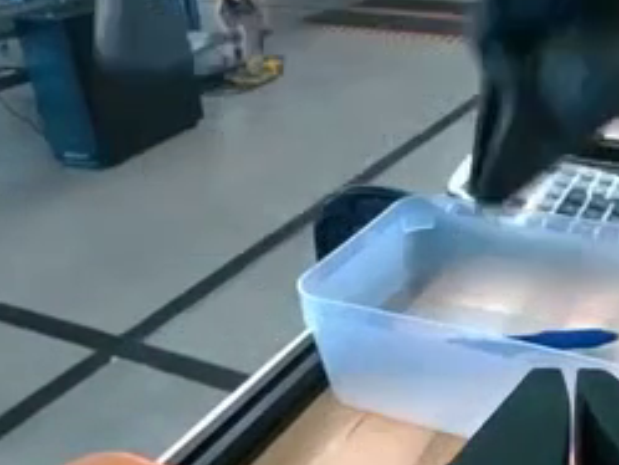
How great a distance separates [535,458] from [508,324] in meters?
0.386

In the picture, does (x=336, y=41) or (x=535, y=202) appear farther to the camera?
(x=336, y=41)

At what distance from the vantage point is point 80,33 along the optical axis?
10.368ft

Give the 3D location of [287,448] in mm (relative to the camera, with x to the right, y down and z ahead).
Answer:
(-9, 100, 382)

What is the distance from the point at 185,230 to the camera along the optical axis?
8.914 feet

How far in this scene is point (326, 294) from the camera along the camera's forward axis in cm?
40.6

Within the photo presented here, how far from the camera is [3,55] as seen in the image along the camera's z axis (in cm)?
398.8

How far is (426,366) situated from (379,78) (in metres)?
3.844

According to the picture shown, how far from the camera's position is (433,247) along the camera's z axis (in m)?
0.480

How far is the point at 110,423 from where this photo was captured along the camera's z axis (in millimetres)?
1848

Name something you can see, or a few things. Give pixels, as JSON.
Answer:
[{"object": "blue pen", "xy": [553, 341]}]

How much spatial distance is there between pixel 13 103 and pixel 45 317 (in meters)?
2.065

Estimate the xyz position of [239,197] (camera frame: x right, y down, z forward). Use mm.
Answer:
(-217, -117, 2919)

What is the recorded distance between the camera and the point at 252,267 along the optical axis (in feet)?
7.982

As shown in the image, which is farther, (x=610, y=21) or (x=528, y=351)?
(x=528, y=351)

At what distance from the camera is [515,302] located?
0.464 meters

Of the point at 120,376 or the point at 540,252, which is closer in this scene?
the point at 540,252

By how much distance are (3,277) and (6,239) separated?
0.273m
